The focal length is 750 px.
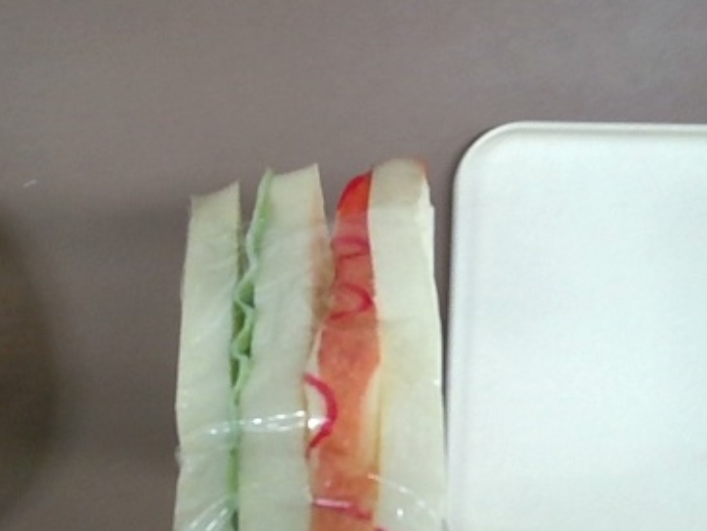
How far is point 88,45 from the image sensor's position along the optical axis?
16.52 inches

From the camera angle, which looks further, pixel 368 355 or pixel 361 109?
pixel 361 109

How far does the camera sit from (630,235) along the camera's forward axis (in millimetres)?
412

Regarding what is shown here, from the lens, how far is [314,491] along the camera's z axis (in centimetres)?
12.2

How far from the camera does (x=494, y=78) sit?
404mm

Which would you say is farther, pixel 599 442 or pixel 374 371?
pixel 599 442

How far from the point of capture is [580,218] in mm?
412

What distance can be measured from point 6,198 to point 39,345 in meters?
0.089

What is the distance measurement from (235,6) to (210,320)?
30.0cm

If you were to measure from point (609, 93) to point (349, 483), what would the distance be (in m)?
0.333

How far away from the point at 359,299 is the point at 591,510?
0.366 m

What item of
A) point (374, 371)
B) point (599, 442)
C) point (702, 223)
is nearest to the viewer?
point (374, 371)

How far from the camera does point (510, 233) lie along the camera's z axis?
1.364 feet

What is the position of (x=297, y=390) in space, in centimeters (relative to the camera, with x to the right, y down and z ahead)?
(-1.0, 2.3, 13.4)

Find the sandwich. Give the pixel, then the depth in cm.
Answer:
[308,471], 12.4 cm

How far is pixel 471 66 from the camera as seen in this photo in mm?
404

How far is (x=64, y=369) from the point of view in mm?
460

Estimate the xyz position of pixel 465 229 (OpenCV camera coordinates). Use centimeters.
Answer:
(6.2, -1.9, 41.7)
